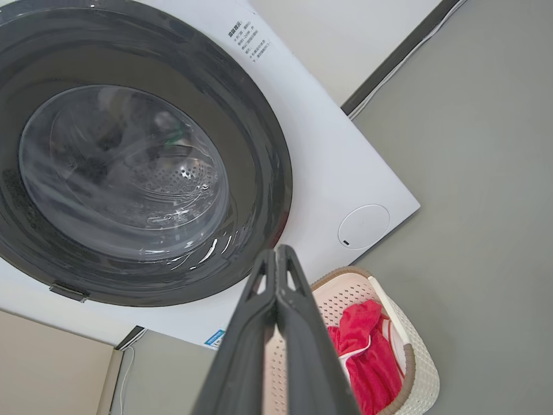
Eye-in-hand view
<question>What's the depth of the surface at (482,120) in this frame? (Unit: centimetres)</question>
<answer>60.7 centimetres.</answer>
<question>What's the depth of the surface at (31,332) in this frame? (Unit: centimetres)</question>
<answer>116.2 centimetres.</answer>
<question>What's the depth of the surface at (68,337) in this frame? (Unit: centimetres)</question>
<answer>126.3 centimetres.</answer>
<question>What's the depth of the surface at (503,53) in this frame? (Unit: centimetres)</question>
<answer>65.3 centimetres.</answer>
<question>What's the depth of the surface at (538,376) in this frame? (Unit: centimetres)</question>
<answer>34.7 centimetres.</answer>
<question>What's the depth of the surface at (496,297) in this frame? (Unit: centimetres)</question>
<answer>42.8 centimetres.</answer>
